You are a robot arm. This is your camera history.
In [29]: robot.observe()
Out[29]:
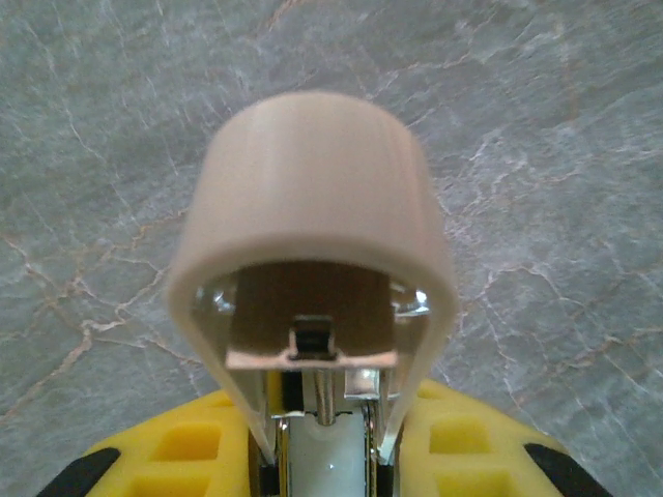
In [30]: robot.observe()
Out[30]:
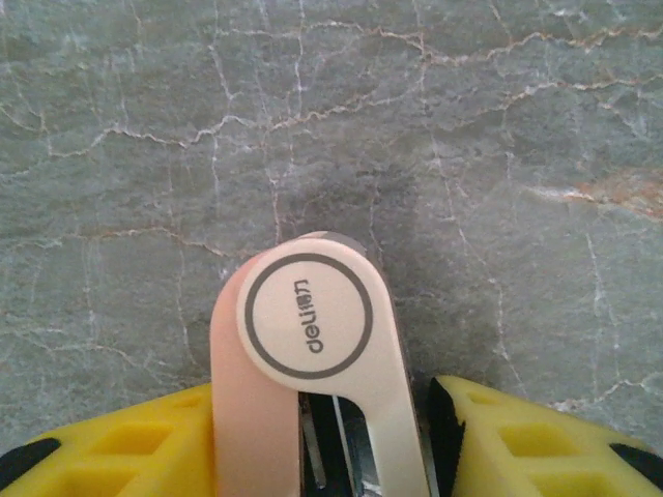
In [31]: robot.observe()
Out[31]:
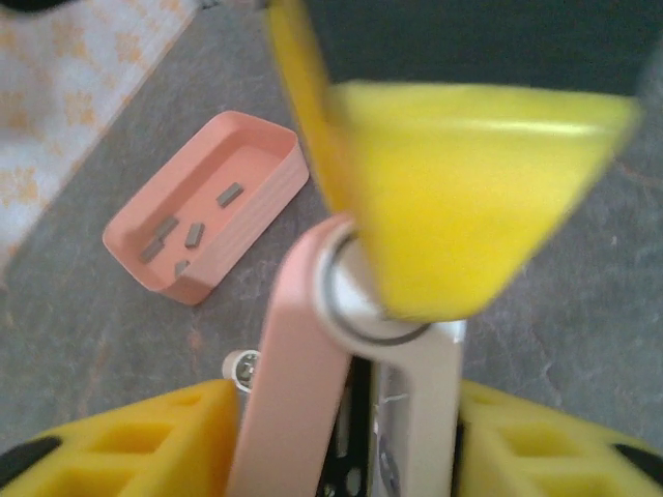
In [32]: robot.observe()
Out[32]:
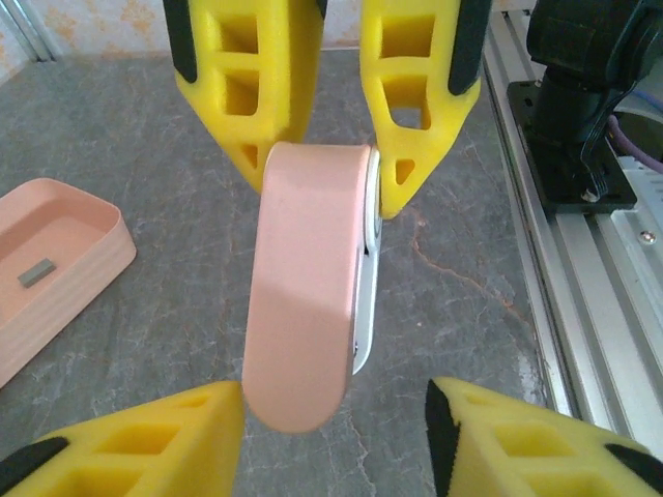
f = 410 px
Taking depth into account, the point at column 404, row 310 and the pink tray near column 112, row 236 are 230 millimeters apart.
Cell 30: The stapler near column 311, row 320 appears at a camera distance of 68 millimeters.
